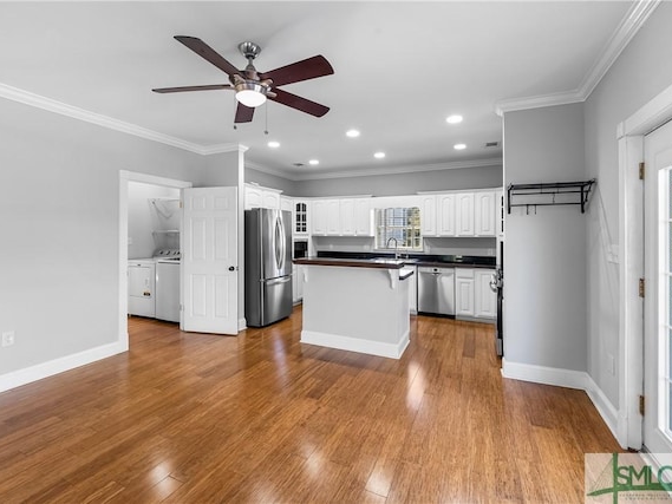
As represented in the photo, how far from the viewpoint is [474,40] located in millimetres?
2242

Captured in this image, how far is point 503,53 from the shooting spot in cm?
241

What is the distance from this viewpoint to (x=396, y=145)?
4937 mm

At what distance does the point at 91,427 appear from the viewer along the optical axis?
7.60ft

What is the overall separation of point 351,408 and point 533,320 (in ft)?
6.28

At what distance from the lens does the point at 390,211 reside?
21.5ft

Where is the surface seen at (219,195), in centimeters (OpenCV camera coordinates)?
(-165, -80, 457)

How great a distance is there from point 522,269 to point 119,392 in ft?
12.7

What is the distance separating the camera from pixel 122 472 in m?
1.87

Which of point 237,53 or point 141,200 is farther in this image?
point 141,200

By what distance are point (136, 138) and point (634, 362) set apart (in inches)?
205

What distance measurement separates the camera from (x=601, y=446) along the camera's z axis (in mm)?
2154

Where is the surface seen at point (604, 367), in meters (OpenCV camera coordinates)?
(2.07, 0.89, 2.58)

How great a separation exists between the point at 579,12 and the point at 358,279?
285 cm

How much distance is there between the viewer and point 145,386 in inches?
117

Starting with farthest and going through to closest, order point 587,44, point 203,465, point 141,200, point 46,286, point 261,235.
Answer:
point 141,200 > point 261,235 > point 46,286 > point 587,44 > point 203,465

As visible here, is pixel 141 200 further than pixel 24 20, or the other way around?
pixel 141 200

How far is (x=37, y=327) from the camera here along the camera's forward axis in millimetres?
3110

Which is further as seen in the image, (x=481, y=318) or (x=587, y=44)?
(x=481, y=318)

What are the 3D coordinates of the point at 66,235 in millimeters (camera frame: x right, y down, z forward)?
(-2799, -173, 3333)

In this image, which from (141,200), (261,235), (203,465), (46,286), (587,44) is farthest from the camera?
(141,200)

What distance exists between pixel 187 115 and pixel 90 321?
2.53 meters

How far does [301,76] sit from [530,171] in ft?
7.68
